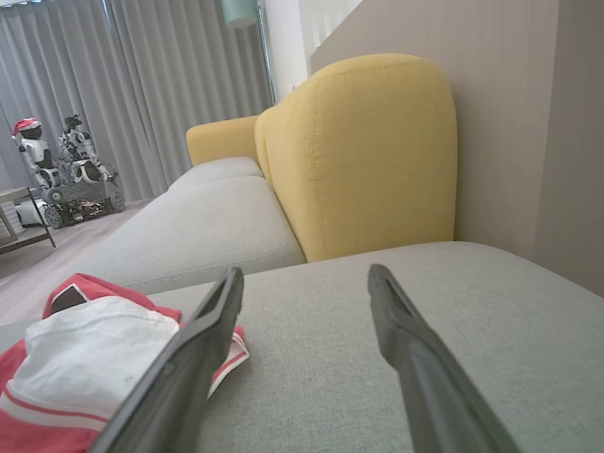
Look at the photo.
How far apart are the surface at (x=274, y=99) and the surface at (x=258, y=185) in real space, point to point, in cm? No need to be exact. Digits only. 245
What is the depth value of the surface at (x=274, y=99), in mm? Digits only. 3471
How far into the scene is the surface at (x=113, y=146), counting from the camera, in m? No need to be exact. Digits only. 3.43
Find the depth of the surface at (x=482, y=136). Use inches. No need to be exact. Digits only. 22
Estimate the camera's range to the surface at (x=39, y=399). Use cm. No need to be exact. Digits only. 20
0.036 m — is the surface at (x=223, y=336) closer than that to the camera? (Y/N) N.
